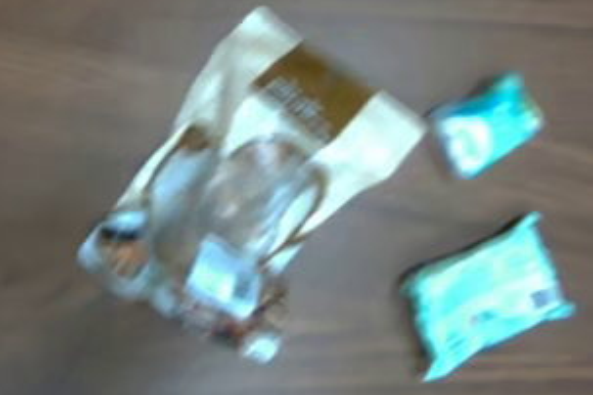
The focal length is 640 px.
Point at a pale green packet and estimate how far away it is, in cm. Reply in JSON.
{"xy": [484, 292], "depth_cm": 45.6}
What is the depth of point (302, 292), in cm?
46.5
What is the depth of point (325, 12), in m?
0.492
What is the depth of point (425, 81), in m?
0.495
